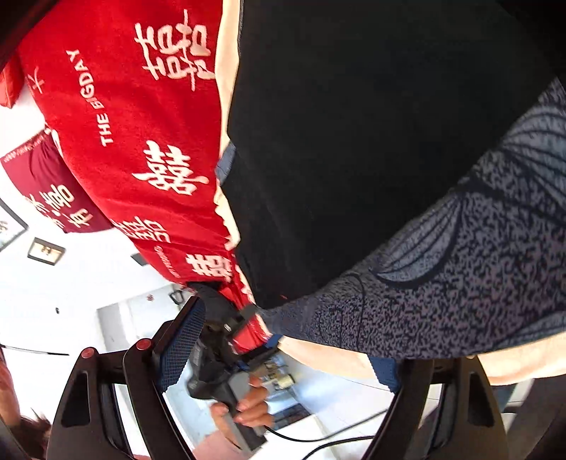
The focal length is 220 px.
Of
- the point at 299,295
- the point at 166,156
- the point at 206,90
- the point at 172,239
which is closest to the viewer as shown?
the point at 299,295

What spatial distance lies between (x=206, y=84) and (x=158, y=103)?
0.317 feet

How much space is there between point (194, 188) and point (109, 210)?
15.22 inches

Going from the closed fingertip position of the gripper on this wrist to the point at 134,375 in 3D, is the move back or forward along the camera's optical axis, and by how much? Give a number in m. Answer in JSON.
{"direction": "back", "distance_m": 0.078}

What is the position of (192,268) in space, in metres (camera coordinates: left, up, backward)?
(0.522, -0.174, -1.247)

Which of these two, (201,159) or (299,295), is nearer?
(299,295)

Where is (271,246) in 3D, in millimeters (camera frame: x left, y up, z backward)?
(8, -7, -237)

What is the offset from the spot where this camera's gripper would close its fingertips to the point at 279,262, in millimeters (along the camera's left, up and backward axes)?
(0, 14, -90)

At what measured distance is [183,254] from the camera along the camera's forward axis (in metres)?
1.056

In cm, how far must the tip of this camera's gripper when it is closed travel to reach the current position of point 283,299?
10.4

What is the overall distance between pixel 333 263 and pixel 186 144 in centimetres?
43.7

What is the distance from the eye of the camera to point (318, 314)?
0.143 metres

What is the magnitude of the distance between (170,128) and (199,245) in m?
0.622

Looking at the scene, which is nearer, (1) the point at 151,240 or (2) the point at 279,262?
(2) the point at 279,262

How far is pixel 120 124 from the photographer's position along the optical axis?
32.2cm

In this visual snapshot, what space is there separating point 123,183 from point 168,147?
0.228 m

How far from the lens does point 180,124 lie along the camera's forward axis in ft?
1.178

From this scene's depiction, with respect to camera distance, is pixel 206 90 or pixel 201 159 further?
pixel 201 159

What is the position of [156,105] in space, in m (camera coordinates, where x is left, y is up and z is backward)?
(0.228, 0.250, -0.306)

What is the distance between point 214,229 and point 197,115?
47.8 centimetres

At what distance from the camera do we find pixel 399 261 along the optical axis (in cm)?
6.9

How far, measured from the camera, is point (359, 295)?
9.5 cm

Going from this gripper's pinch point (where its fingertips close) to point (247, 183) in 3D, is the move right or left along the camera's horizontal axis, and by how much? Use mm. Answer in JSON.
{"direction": "left", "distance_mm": 44}

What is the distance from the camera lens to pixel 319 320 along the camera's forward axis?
0.464 ft

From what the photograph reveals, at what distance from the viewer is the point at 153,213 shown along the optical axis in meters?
0.670

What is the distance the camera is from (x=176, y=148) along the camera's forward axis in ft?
1.374

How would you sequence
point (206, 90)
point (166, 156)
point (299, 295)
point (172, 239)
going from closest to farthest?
1. point (299, 295)
2. point (206, 90)
3. point (166, 156)
4. point (172, 239)
